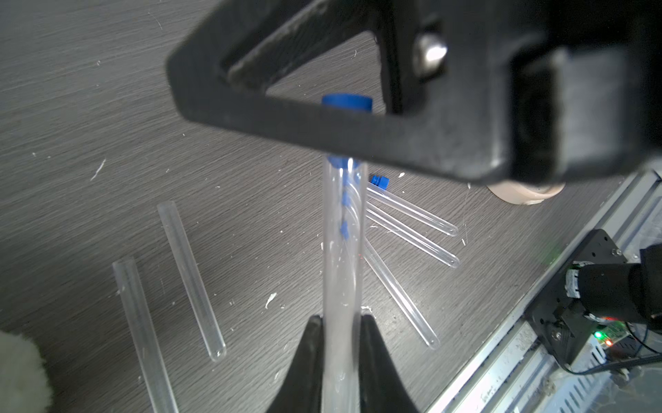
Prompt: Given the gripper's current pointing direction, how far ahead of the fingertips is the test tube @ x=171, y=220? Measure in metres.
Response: 0.140 metres

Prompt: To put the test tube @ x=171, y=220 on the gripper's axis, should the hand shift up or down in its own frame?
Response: down

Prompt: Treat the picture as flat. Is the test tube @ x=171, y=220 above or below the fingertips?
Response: above

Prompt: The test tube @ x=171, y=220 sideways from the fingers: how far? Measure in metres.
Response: 0.167 metres left

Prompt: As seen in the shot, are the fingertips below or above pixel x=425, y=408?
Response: above

